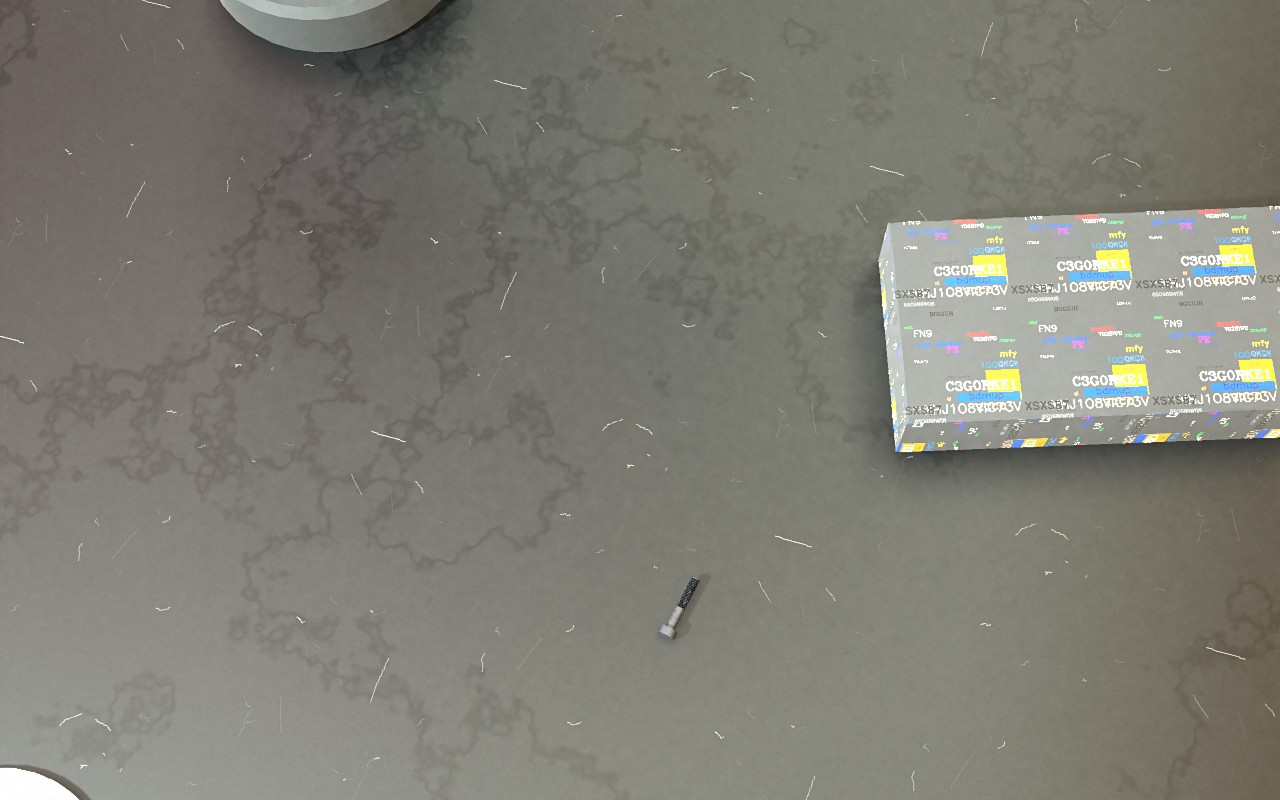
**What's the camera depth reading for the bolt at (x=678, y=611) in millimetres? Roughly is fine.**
About 647 millimeters

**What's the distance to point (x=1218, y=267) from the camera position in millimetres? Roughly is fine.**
About 655 millimeters

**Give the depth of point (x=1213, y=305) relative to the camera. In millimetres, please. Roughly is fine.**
About 649 millimeters

